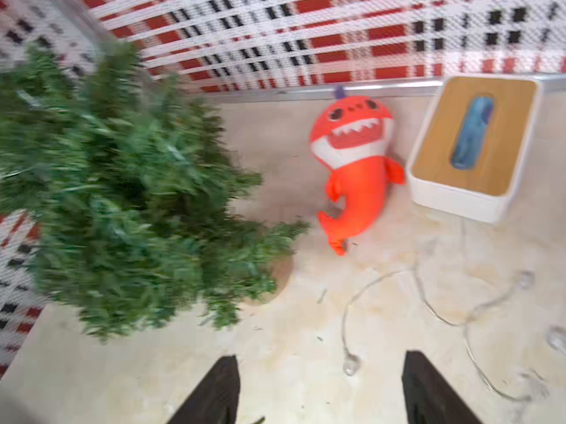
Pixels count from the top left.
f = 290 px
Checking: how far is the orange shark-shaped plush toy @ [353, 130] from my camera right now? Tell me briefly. The orange shark-shaped plush toy @ [353, 130] lies at roughly 41 centimetres from the camera.
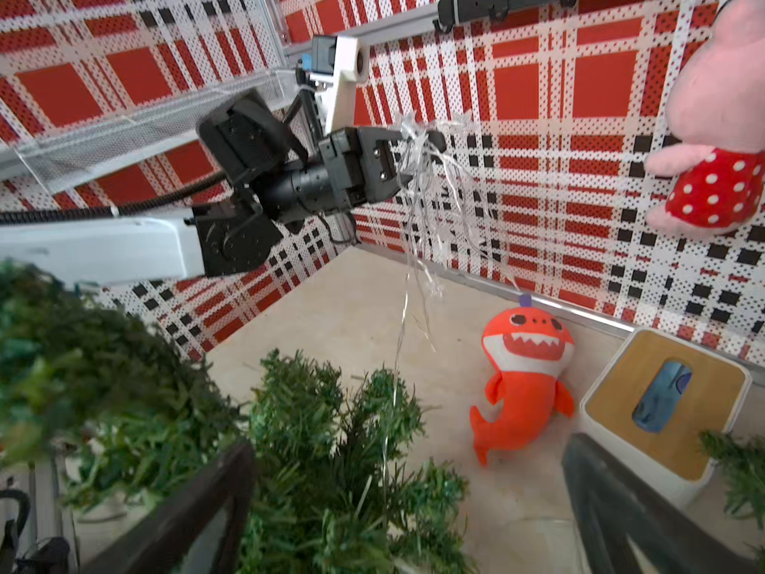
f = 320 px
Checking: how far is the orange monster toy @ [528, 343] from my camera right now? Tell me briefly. The orange monster toy @ [528, 343] lies at roughly 45 centimetres from the camera.
